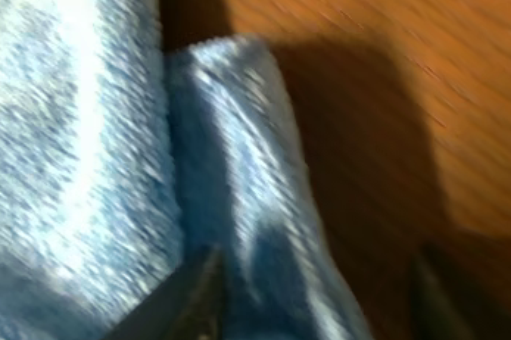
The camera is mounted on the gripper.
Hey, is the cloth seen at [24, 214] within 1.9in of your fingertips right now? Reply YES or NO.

NO

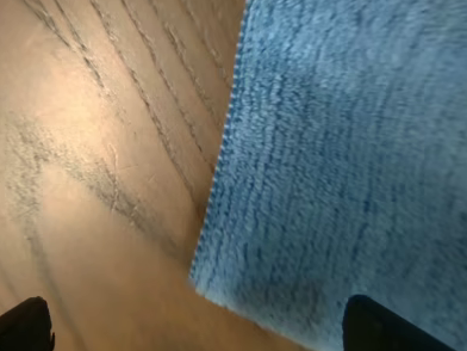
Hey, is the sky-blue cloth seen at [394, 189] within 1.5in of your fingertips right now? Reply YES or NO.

NO

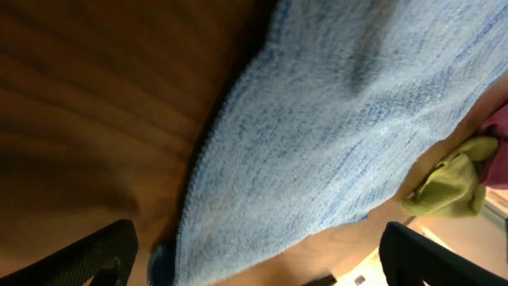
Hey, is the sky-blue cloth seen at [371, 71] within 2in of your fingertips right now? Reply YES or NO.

NO

